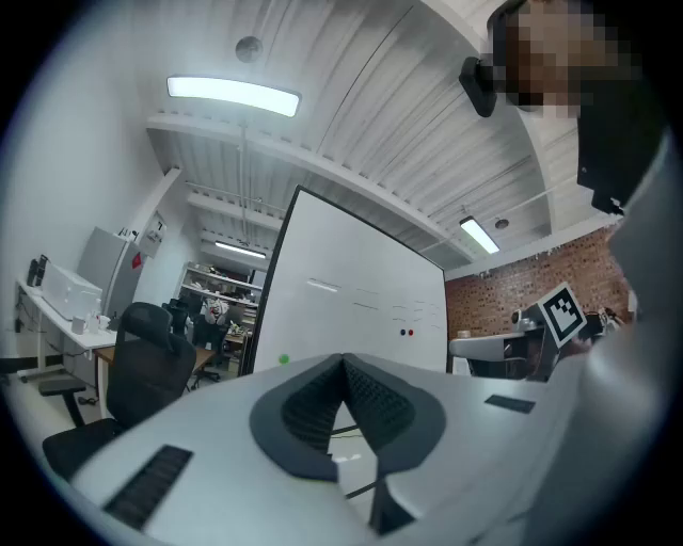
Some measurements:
Input: Is the spot at (473, 349) more distant from the camera than 0.3 m? True or false?
Output: false
Input: Quick one: depth of the spot at (249, 359)? A rough figure will do.
Output: 0.39 m
Input: Work out how much farther the spot at (383, 174) lies from the camera than the spot at (372, 296) does. A rough figure will do.
Output: 1.21 m
Input: Which one's further back, the spot at (453, 174) or the spot at (328, 351)?
Output: the spot at (453, 174)
Input: dist the spot at (473, 349) to the spot at (383, 174)? A rough figure will do.
Output: 2.29 m
Input: Quick sanity check: the spot at (354, 169) more than 1 m out from the camera? True or false?
Output: true
